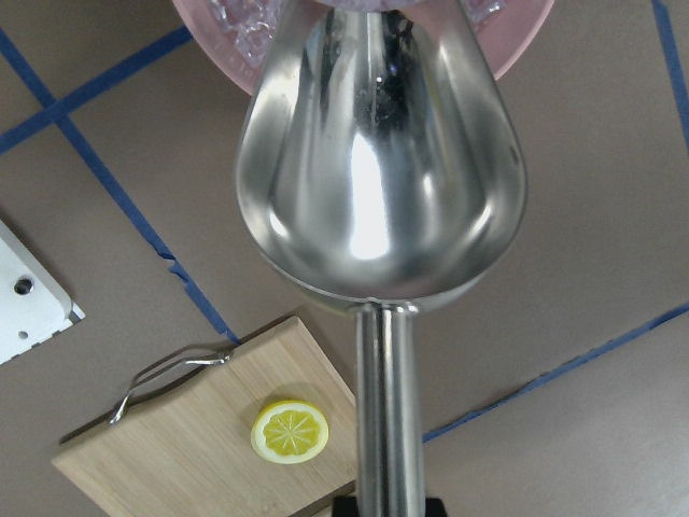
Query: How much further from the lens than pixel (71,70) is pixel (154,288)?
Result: 6 centimetres
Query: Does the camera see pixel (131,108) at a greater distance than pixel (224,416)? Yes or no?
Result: no
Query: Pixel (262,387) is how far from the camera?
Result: 41 centimetres
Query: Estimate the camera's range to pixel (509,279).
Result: 42 centimetres
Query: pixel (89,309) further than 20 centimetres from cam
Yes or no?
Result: yes
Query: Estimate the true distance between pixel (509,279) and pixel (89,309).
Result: 34 centimetres
